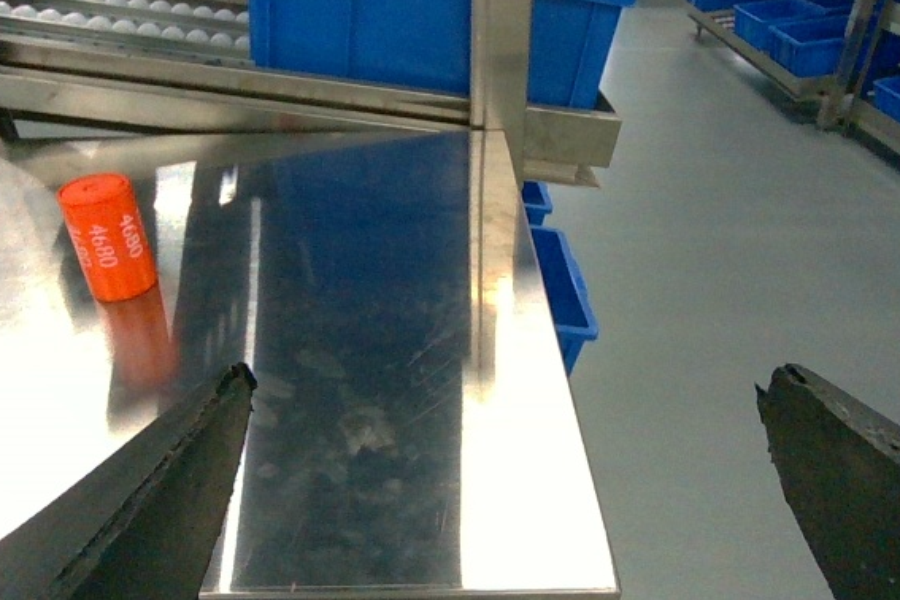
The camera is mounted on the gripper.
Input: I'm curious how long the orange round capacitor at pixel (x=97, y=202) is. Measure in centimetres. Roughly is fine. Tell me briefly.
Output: Around 9 centimeters, longest side.
